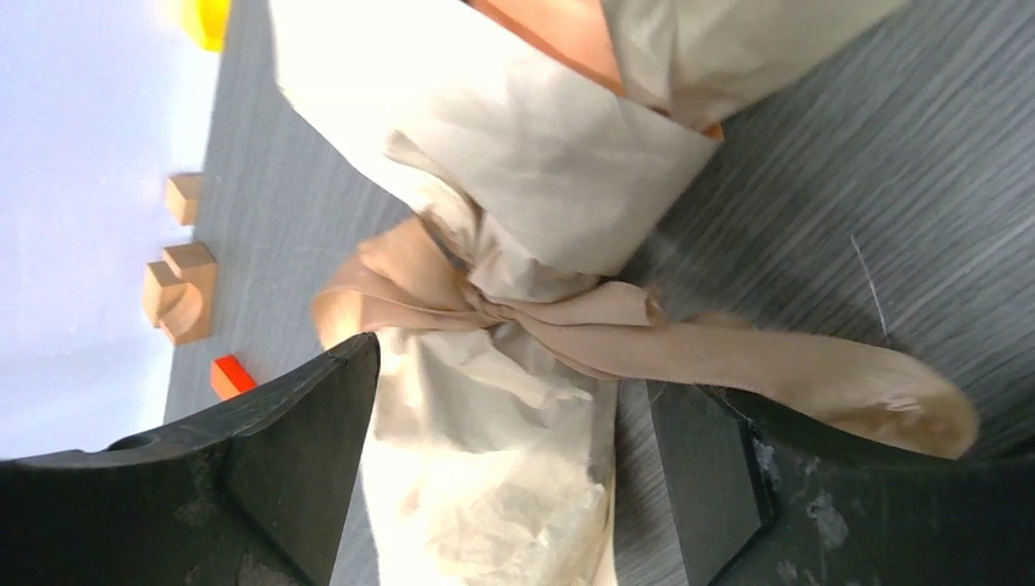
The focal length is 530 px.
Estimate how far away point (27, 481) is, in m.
0.04
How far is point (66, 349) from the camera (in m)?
0.41
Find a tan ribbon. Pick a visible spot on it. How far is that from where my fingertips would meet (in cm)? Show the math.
Where the fingertips would meet: at (509, 354), depth ≈ 14.9 cm
Tan ribbon: at (857, 385), depth ≈ 12.0 cm
Forward = object depth − fingertip depth = 12.0 − 14.9 = -2.9 cm
Right of the fingertips ≈ 8.0 cm
Down from the fingertips ≈ 0.4 cm
Distance = √(forward² + right² + down²) = √((-2.9)² + 8.0² + 0.4²) = 8.5 cm
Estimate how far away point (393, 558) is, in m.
0.18
